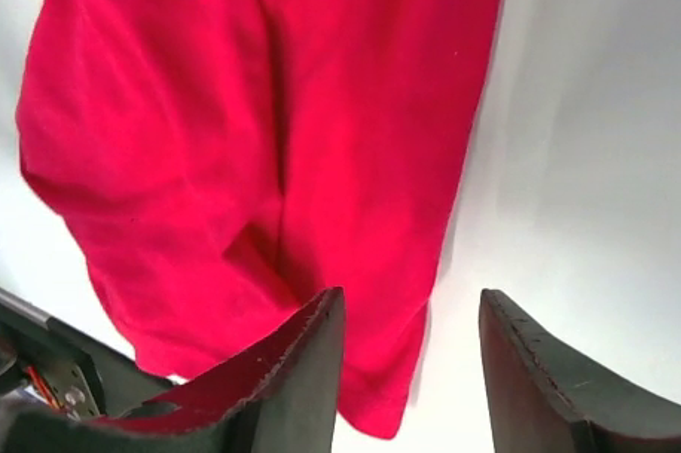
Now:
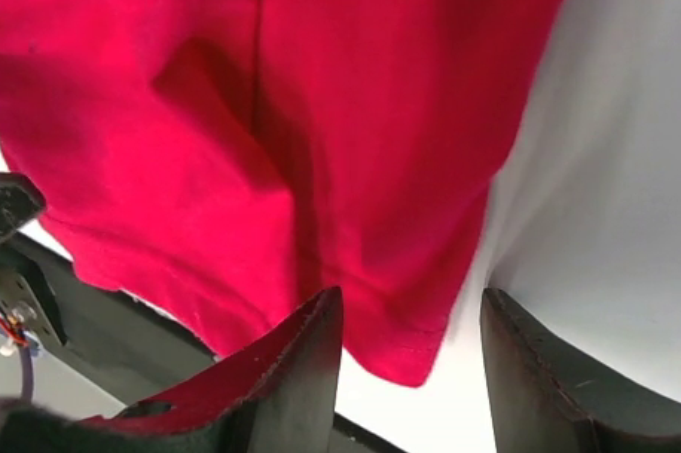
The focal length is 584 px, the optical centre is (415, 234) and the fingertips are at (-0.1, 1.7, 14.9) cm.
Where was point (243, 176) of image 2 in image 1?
[272, 301]
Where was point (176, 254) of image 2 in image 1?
[219, 350]
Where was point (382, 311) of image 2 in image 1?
[364, 385]
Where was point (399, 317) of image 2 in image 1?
[375, 389]
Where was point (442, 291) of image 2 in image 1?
[403, 371]
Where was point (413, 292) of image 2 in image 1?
[384, 371]
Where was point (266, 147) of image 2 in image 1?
[286, 281]
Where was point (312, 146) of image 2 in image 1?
[317, 276]
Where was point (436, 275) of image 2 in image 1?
[399, 360]
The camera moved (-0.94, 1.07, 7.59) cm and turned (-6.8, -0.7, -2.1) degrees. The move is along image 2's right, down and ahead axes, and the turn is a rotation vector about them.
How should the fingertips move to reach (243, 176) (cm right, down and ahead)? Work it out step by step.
Same point in image 1: (272, 301)
Lens distortion: small
With the camera's turn undone = (272, 301) rotated by (6.8, 0.7, 2.1) degrees = (279, 226)
Disparity in y = 226 - 176 = 50 px
Pixels from centre = 226 - 234 = -8 px
Depth = (focal length × move down - pixels from centre × move ahead) / disparity = (584 × 1.07 - (-8) × 7.59) / 50 = (624.88 - (-60.72)) / 50 = 685.6 / 50 = 13.7 cm
Right of the camera = (x - centre x) × depth / focal length = (243 - 415) × 13.7 / 584 = -4.0 cm
Down from the camera = (y - centre y) × depth / focal length = (176 - 234) × 13.7 / 584 = -1.4 cm
From the fingertips = (right, down, depth) - fingertips = (-4.0, -1.4, 13.7) - (-0.1, 1.7, 14.9) = (-3.9, -3.1, -1.2) cm
Would the fingertips close on that exact spot? no
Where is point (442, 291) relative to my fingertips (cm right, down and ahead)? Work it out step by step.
Same point in image 1: (403, 371)
Lens distortion: small
With the camera's turn undone = (403, 371) rotated by (6.8, 0.7, 2.1) degrees = (407, 299)
Disparity in x = 407 - 442 = -35 px
Pixels from centre = 407 - 415 = -8 px
Depth = (focal length × move right - pixels from centre × move ahead) / disparity = (584 × (-0.94) - (-8) × 7.59) / (-35) = (-548.96 - (-60.72)) / (-35) = -488.24 / (-35) = 13.9 cm
Right of the camera = (x - centre x) × depth / focal length = (442 - 415) × 13.9 / 584 = 0.6 cm
Down from the camera = (y - centre y) × depth / focal length = (291 - 234) × 13.9 / 584 = 1.4 cm
From the fingertips = (right, down, depth) - fingertips = (0.6, 1.4, 13.9) - (-0.1, 1.7, 14.9) = (0.7, -0.3, -1.0) cm
Would the fingertips close on that exact spot? maybe
